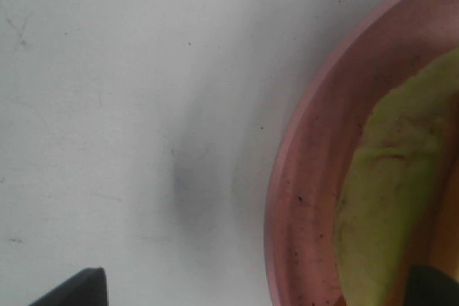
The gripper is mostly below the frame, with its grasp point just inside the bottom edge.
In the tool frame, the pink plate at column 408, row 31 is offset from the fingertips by 6.1 cm right, 6.9 cm up and 7.5 cm forward.
